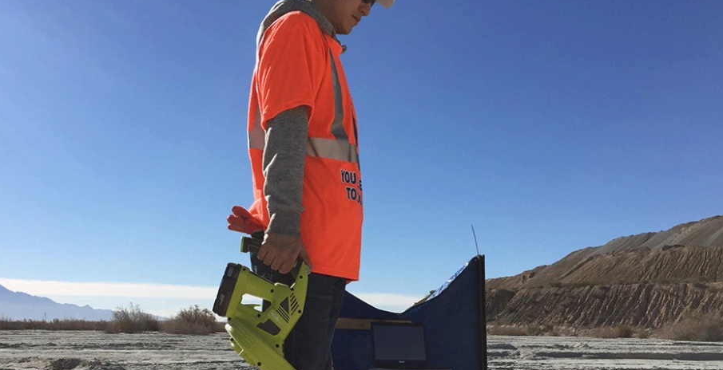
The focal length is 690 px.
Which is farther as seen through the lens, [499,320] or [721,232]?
[721,232]

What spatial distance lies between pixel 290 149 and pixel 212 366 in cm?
751

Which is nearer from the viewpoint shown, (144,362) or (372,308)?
(372,308)

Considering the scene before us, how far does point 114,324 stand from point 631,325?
45.2 meters

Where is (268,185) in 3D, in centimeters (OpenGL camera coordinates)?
(-27, 0, -198)

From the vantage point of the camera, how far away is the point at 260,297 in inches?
80.5

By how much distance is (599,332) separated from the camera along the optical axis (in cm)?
3753

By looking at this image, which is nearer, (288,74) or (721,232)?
(288,74)

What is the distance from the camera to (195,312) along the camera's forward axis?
20225 millimetres

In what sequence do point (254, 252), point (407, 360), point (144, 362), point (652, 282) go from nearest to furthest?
point (254, 252) → point (407, 360) → point (144, 362) → point (652, 282)

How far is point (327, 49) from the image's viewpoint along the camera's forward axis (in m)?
2.19

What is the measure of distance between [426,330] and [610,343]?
1873 cm

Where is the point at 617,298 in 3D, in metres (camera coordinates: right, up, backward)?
(21.28, -9.44, -58.45)

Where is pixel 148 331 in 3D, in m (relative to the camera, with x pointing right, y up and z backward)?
(-6.09, -4.19, -19.66)

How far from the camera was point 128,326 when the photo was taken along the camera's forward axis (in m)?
19.0

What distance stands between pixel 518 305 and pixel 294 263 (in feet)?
213

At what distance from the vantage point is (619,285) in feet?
199

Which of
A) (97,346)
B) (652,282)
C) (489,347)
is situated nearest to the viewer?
(97,346)

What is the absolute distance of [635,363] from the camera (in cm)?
1215

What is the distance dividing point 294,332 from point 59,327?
21122mm

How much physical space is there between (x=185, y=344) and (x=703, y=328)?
18946 millimetres

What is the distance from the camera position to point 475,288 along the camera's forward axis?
416cm

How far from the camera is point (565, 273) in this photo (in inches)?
3028
